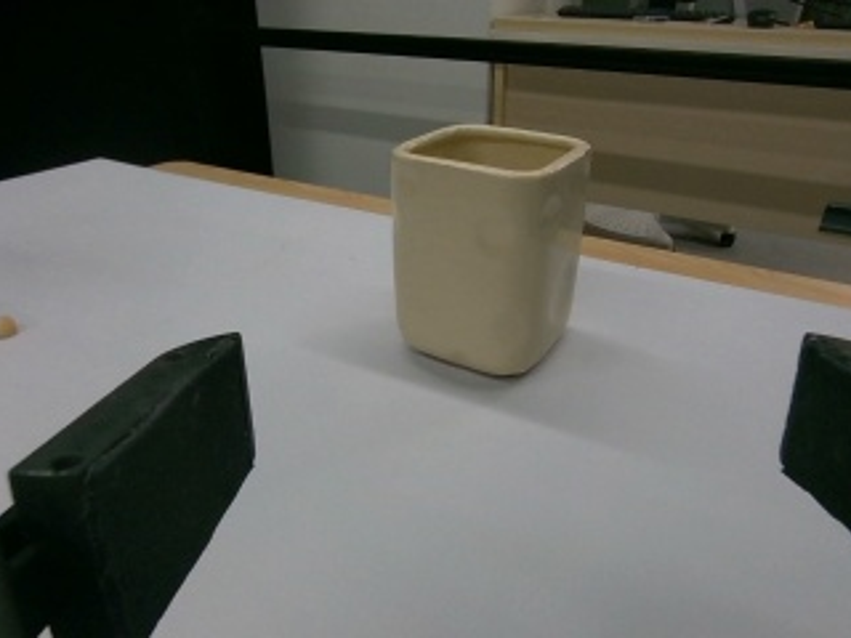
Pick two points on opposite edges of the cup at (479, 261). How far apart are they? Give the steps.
Physical span ≈ 13.1 cm
Edges: (468, 368), (495, 124)
Span in the image = √((495 - 468)² + (368 - 124)²) = 245 px
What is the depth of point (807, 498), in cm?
22.8
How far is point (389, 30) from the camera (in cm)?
148.9
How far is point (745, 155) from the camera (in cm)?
128.1
